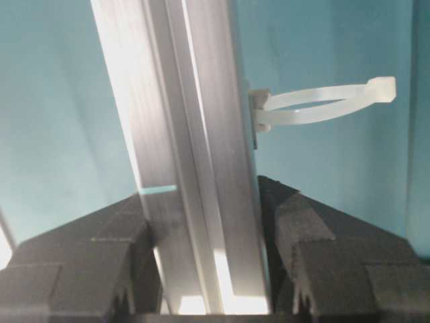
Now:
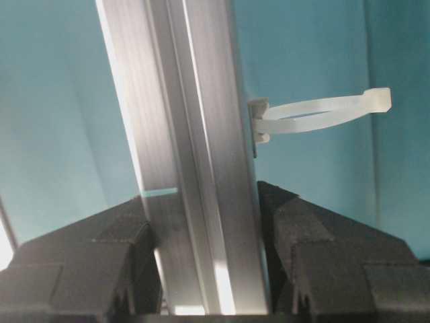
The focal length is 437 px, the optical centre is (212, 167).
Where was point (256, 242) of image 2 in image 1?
moved
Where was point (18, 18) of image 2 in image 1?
out of view
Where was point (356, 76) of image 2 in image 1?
[395, 47]
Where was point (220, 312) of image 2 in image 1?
moved
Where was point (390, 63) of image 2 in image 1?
out of view
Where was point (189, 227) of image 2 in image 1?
moved
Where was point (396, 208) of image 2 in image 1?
[429, 202]
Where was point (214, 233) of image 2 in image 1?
moved
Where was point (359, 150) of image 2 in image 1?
[391, 136]
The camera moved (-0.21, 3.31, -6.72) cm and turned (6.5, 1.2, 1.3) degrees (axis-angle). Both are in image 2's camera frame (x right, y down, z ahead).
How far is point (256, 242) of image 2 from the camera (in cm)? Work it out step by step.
Same point in image 1: it moved, so can't triangulate
Depth by eye ≈ 12.0 cm
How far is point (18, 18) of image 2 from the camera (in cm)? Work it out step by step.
Same point in image 1: out of view, so can't triangulate
Depth by eye ≈ 47.0 cm
